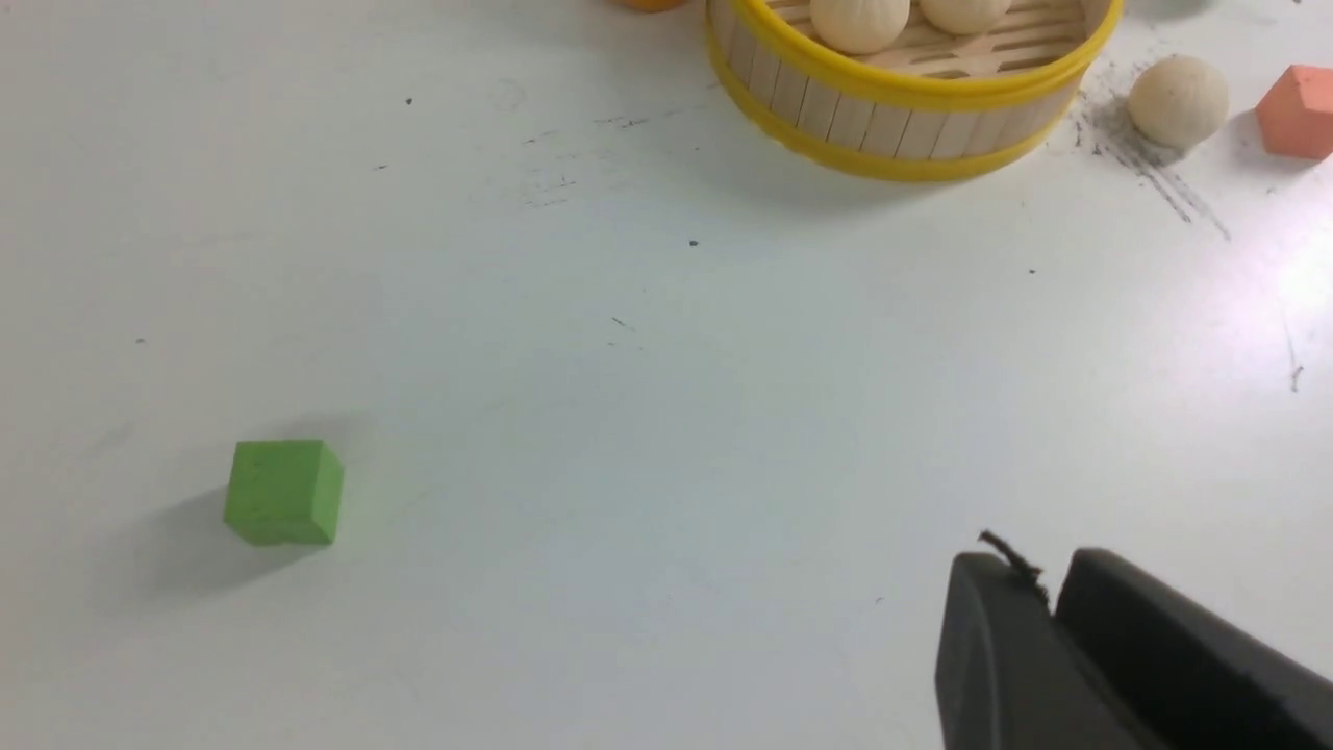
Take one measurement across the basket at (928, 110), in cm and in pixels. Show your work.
Actual span ≈ 18.5 cm
Edges: (726, 90), (1076, 90)
Apparent span = 1076 - 726 = 350 px
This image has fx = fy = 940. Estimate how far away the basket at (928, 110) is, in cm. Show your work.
Depth = focal length * actual span / apparent span = 940 * 18.5 / 350 = 49.7 cm
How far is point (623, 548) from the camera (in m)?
0.41
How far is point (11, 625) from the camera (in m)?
0.39
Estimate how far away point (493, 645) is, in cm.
39.1
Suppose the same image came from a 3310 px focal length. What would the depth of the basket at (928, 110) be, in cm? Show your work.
Depth = focal length * actual span / apparent span = 3310 * 18.5 / 350 = 175.0 cm
